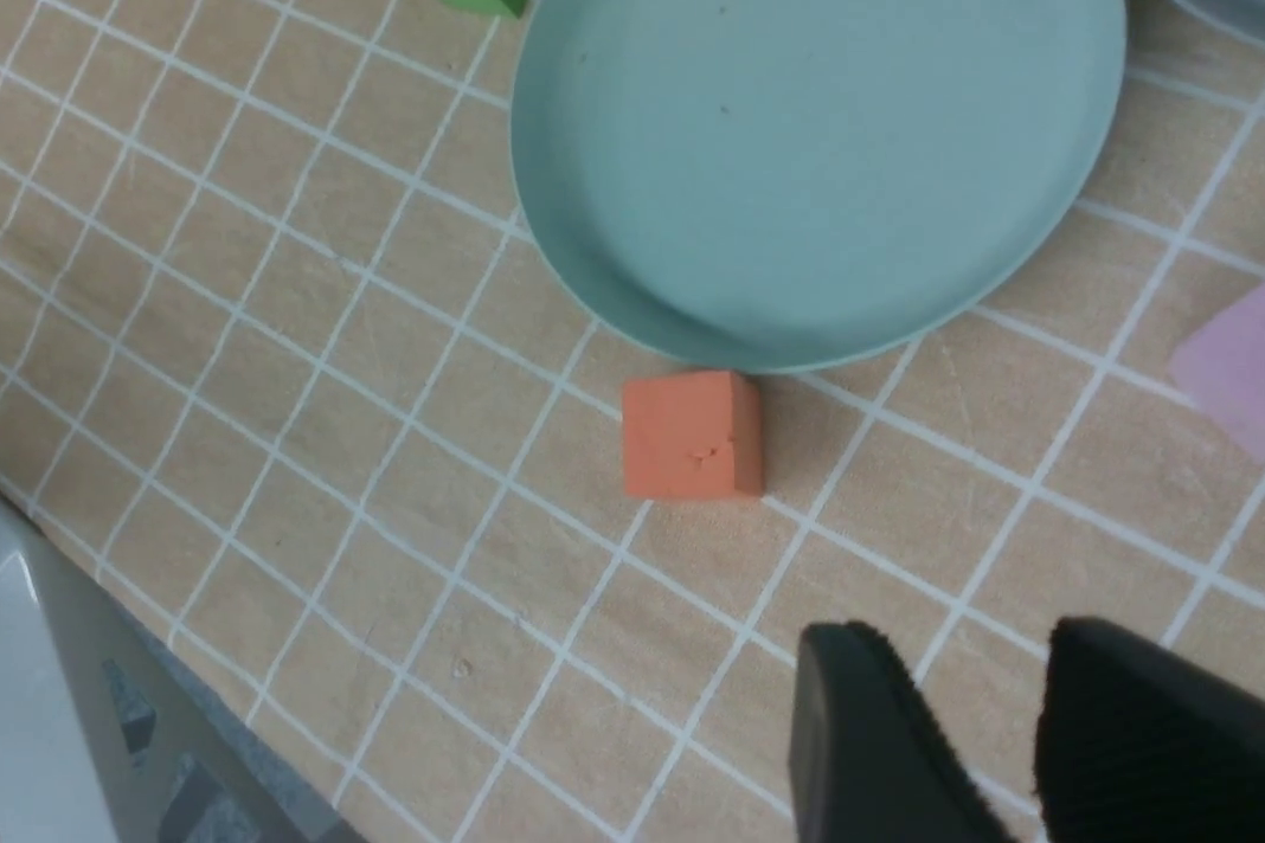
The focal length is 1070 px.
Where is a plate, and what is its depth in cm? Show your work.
Location: (804, 163)
Edge pixels: (518, 186), (1080, 186)
Size in the image = 1080 - 518 = 562 px
True size ≈ 17.3 cm
Distance from the camera = focal length * true size / size in the image = 1070 * 17.3 / 562 = 32.9 cm
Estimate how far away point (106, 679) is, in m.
0.50
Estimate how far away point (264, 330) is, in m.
0.43
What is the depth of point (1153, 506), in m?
0.29
